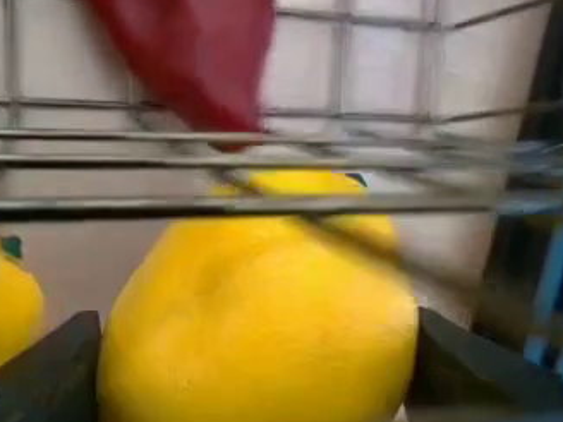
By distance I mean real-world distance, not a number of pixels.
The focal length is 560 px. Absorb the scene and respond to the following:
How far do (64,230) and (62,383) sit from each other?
5.9cm

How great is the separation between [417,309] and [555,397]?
1.24 inches

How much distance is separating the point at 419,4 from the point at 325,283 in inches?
4.01

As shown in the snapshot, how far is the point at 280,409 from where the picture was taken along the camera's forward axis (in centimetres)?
8.2

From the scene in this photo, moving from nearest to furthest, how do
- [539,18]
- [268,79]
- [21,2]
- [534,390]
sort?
[534,390] → [21,2] → [268,79] → [539,18]

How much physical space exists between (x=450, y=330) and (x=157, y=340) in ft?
0.162

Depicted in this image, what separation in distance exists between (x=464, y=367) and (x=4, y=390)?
2.55 inches

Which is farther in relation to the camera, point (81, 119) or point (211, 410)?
point (81, 119)

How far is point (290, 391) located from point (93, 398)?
0.033m

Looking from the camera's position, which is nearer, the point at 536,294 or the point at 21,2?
the point at 21,2

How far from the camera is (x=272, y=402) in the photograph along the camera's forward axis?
8.2 cm

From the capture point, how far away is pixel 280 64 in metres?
0.144

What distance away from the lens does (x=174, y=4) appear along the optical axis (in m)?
0.116

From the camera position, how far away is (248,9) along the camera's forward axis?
0.124 metres

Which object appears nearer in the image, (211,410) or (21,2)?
(211,410)

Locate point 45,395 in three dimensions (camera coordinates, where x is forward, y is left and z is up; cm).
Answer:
(6.8, 3.1, -2.4)

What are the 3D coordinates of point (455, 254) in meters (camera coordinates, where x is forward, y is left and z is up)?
(0.167, -0.049, -0.013)

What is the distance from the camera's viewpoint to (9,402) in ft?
0.209

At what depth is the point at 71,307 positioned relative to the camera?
126 millimetres

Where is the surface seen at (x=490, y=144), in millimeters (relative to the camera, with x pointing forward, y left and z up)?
(169, -58, 18)

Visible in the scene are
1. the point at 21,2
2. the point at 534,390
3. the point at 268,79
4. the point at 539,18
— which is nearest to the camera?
the point at 534,390

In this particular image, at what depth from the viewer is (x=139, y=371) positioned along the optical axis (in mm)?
82

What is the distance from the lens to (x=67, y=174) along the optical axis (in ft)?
0.412
